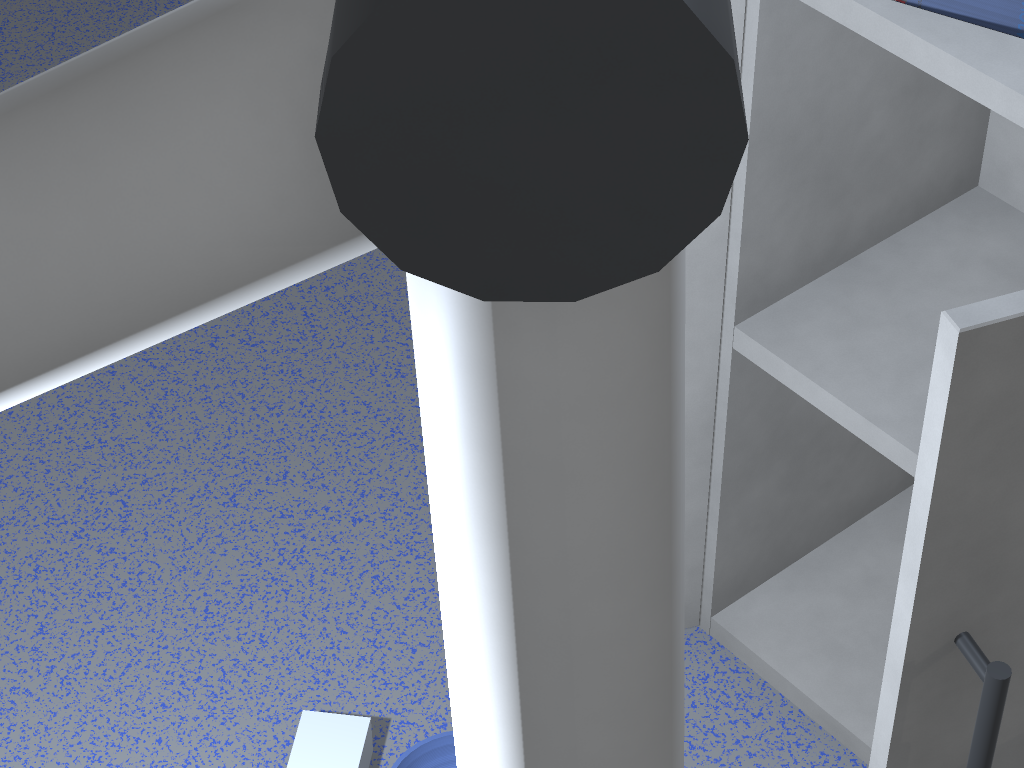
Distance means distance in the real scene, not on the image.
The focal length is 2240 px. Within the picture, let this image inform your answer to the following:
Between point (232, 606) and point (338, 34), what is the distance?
91.9 centimetres

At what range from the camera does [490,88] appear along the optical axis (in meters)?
0.559

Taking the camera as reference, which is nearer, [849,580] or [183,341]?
[849,580]

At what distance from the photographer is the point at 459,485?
690mm

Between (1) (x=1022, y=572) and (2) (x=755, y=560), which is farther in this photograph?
(2) (x=755, y=560)

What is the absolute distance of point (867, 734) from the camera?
52.62 inches

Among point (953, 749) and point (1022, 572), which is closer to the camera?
point (1022, 572)

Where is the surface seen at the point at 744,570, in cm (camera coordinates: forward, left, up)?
(140.4, -14.5, -11.7)

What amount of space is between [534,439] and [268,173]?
0.401ft

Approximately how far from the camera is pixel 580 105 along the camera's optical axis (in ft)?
1.846

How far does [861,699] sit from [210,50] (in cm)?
86.0

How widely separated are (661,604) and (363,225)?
0.205m

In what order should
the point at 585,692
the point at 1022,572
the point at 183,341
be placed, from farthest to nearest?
the point at 183,341 > the point at 1022,572 > the point at 585,692

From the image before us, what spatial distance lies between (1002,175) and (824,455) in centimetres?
20.5

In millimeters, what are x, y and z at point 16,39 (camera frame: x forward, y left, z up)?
(1935, 427, 297)

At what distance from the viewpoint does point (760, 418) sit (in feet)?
4.331

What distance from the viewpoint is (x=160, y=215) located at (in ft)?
1.977

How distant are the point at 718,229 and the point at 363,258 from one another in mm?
546

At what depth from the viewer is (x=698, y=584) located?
1394 millimetres

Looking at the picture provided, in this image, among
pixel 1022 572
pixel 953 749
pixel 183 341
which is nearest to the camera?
pixel 1022 572

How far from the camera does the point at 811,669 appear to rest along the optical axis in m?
1.375

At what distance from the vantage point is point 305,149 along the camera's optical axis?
0.591m

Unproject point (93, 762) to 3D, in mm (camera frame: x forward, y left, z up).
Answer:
(1343, 251, -227)
